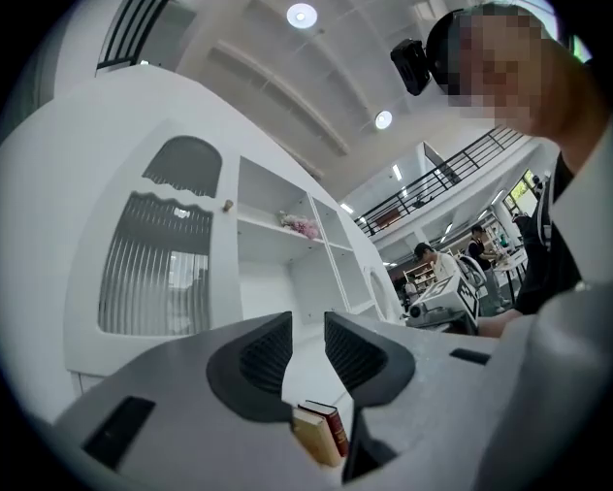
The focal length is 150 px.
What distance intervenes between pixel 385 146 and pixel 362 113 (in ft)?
4.801

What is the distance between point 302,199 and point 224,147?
0.458 metres

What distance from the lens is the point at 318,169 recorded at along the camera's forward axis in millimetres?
5375

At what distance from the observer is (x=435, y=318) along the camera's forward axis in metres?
0.151

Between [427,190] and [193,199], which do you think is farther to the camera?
[427,190]

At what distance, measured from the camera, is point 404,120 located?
11.180 ft

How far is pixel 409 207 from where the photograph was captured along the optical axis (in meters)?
4.013

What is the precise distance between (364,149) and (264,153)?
5075mm

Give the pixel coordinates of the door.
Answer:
(161, 259)

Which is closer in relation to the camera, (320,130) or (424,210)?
(424,210)

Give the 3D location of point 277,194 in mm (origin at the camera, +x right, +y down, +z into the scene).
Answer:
(-147, -262, 720)

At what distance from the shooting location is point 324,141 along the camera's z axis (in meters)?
4.388

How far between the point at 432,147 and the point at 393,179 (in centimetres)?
193.9

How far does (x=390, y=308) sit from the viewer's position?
61.52 inches

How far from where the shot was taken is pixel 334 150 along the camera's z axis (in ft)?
15.689

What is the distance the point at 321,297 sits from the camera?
23.37 inches

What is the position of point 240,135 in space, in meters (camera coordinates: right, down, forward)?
(-0.584, -0.959, 1.030)

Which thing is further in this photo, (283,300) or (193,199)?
(283,300)
